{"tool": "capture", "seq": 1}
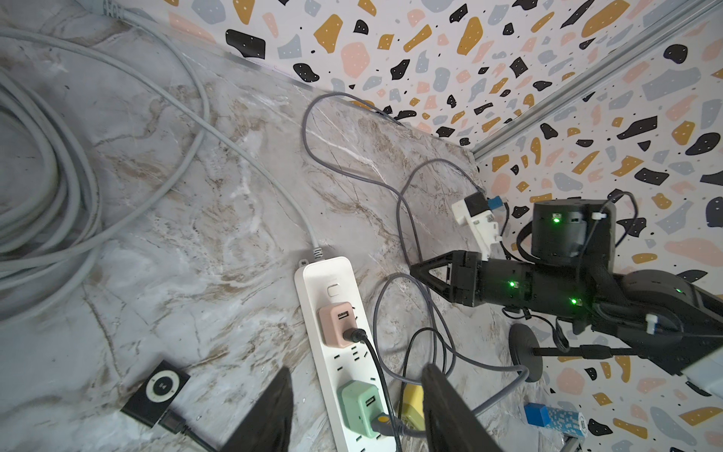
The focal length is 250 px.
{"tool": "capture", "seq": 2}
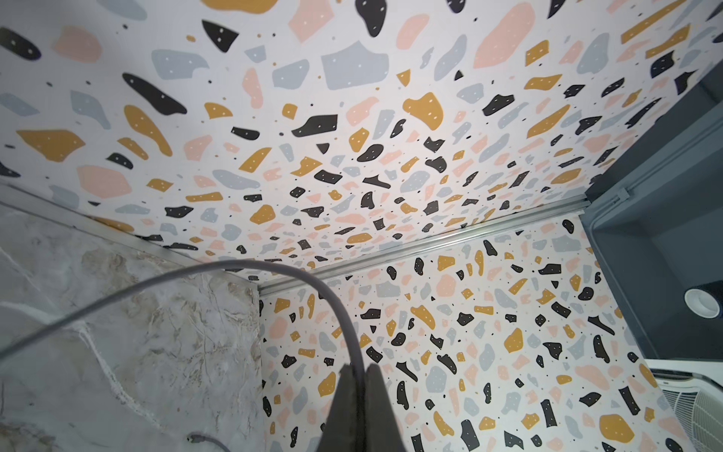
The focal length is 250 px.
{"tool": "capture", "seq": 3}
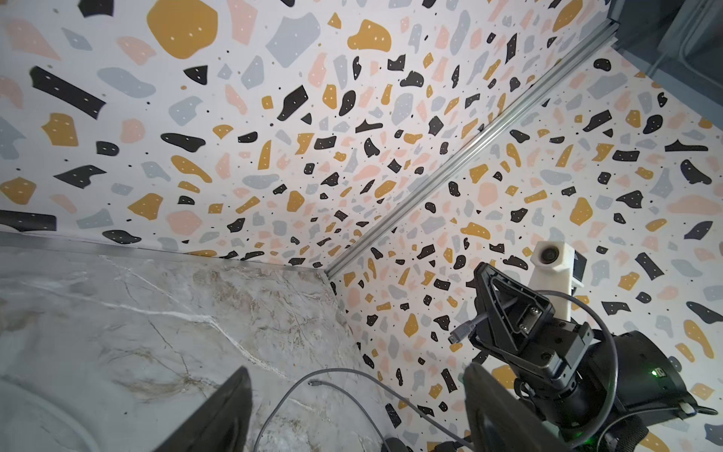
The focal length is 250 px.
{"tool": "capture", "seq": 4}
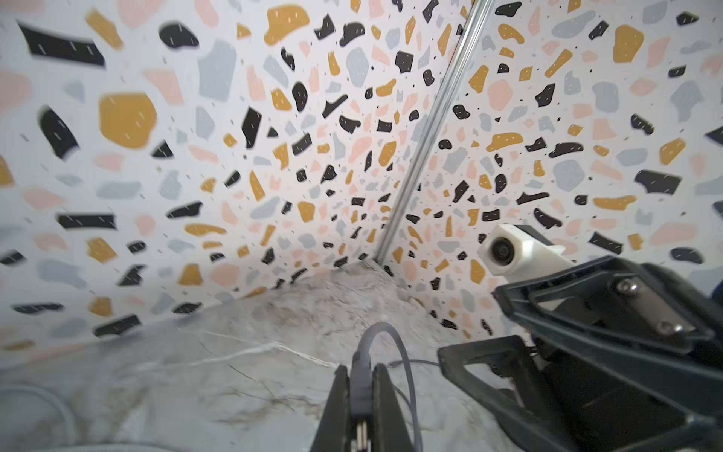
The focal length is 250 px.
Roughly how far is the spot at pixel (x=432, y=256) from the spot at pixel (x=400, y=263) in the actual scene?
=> I'd say 4.7 in.
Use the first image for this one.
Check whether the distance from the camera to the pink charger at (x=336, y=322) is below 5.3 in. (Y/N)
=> N
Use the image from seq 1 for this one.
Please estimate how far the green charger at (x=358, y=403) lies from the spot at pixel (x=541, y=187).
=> Around 27.2 in.
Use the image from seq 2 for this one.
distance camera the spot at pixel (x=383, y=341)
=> Depth: 27.5 in.
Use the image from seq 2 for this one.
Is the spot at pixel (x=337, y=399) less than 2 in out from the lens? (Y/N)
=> N
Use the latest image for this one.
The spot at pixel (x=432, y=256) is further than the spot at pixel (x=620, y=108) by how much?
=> Around 10.9 in deeper.
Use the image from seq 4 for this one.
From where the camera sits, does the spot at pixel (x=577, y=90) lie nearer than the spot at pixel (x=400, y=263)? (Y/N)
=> Y
